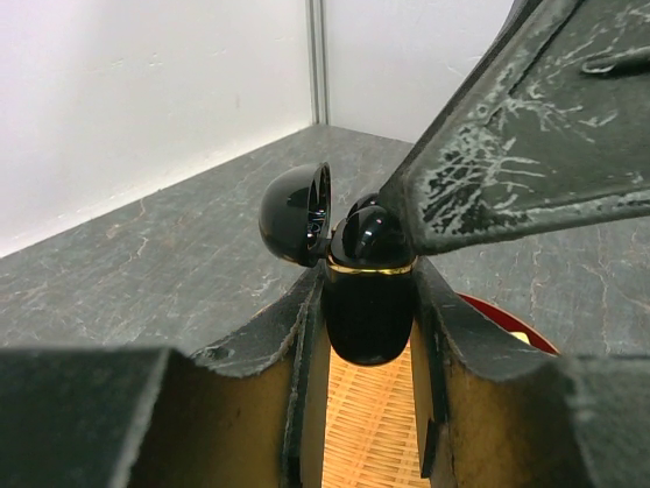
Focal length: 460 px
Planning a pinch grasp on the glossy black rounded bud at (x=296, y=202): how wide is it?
18 mm or so.

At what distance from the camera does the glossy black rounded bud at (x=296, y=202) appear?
105 mm or so.

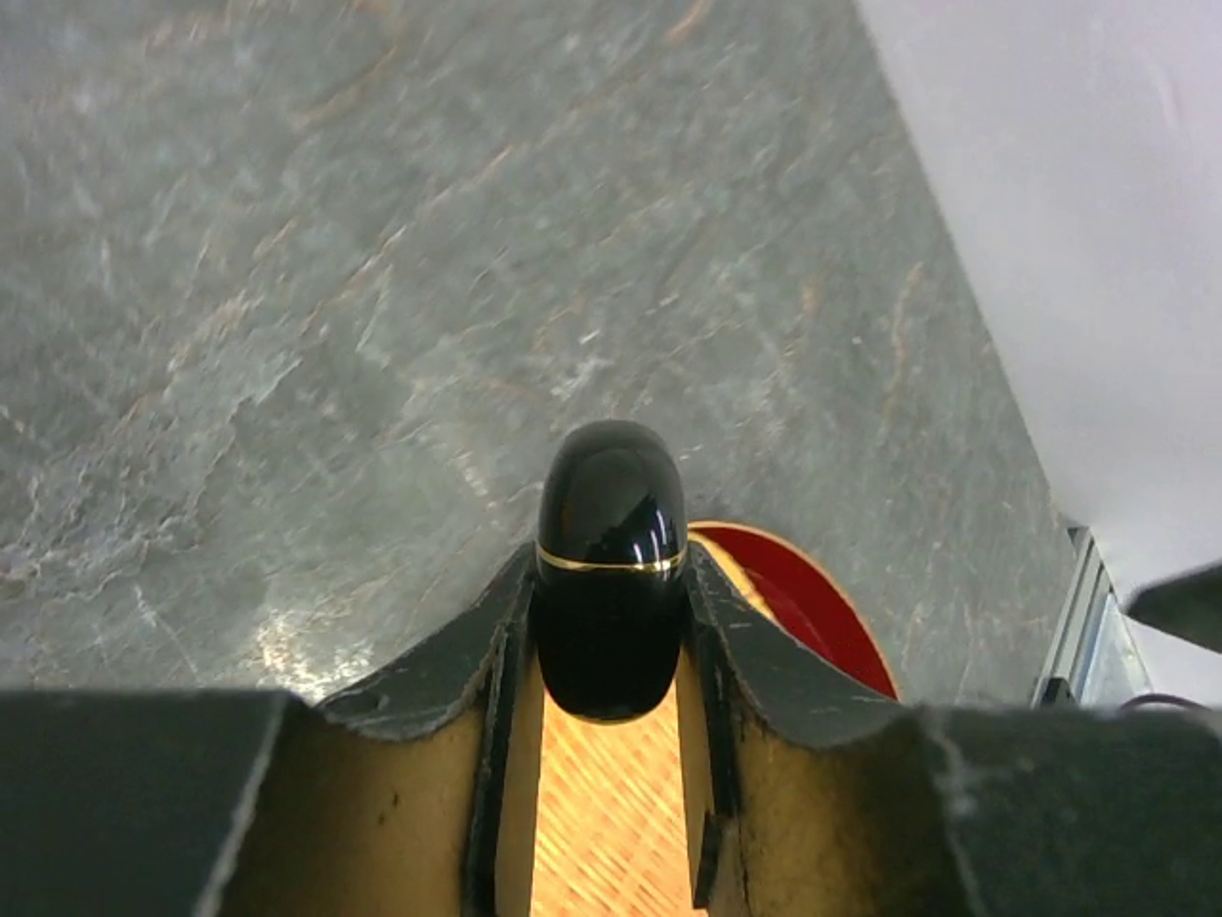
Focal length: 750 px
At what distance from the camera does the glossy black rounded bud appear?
109 mm or so.

